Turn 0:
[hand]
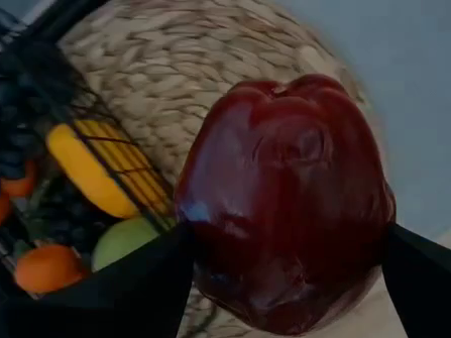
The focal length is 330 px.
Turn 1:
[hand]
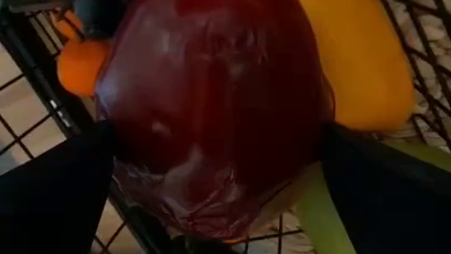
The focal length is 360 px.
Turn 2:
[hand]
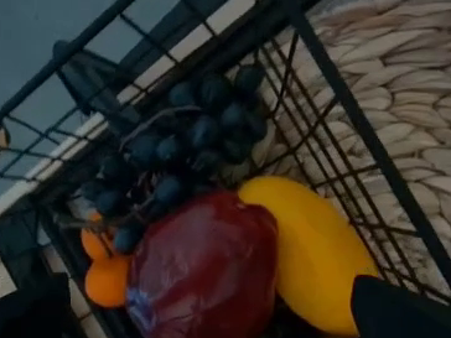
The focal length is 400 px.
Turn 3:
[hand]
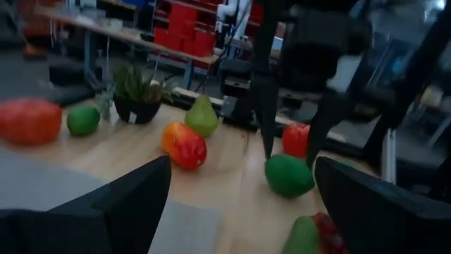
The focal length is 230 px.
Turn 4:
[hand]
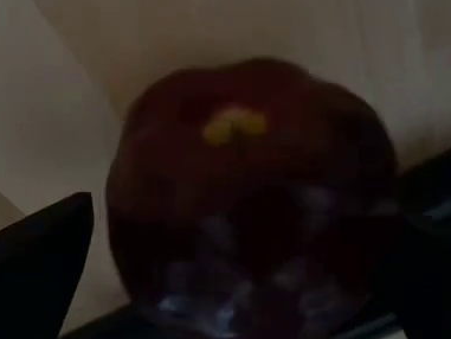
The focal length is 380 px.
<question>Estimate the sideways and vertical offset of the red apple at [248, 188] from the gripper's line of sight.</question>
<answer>0.0 inches to the right; 0.8 inches up.</answer>
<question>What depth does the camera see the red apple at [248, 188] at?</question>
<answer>Approximately 3.0 inches.</answer>
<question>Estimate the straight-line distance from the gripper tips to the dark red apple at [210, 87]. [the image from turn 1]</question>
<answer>Approximately 1.1 inches.</answer>
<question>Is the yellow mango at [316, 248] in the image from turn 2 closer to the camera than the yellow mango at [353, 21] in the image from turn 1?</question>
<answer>No.</answer>
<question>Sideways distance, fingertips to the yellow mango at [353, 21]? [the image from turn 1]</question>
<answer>2.3 inches to the right.</answer>
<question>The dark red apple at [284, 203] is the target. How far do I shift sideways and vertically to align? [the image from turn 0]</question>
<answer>0.1 inches to the left; 0.8 inches up.</answer>
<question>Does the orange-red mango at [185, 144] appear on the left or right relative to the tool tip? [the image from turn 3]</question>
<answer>Left.</answer>
